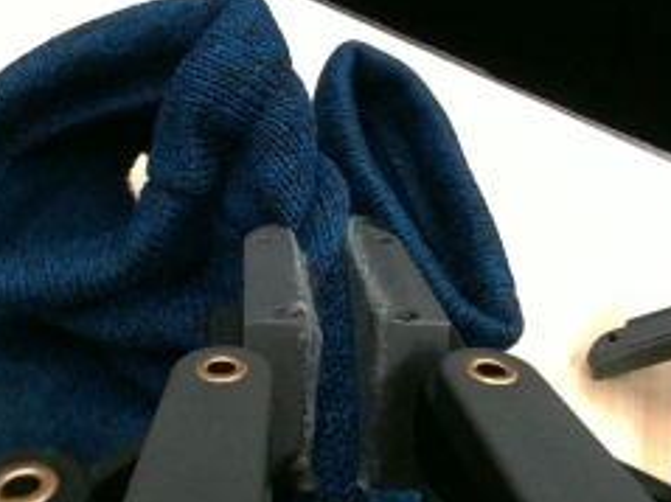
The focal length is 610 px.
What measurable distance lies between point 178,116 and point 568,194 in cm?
25.6

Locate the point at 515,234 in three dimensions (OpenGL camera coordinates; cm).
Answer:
(8.0, 0.8, -28.5)

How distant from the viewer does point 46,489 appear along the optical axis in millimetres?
55

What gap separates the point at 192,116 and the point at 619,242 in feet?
0.84

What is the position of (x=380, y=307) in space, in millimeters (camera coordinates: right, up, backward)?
(6, -8, -87)

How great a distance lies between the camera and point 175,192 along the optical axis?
10.4 cm

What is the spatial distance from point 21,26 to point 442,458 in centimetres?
28.5

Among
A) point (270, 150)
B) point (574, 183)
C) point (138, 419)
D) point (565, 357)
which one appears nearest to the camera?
point (270, 150)

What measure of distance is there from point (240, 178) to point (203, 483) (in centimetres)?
6.7

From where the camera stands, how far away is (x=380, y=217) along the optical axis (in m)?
0.14

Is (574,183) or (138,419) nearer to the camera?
(138,419)

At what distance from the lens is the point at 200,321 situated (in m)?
0.12

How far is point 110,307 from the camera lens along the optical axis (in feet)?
0.38

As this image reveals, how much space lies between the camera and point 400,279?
0.10 metres

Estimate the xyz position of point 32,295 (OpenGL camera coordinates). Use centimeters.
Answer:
(-5.6, -0.8, -10.7)

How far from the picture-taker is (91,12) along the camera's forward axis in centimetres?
29.2

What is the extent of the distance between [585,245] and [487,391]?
24.2 centimetres

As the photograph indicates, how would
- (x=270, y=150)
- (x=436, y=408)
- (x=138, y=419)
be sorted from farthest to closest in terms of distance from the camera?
(x=138, y=419) > (x=270, y=150) > (x=436, y=408)

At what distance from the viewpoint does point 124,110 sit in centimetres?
12.2

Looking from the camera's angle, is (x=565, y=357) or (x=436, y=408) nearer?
(x=436, y=408)

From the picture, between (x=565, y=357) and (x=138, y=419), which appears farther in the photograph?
(x=565, y=357)

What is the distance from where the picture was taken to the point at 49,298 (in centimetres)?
10.7

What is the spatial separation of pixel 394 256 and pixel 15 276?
70mm
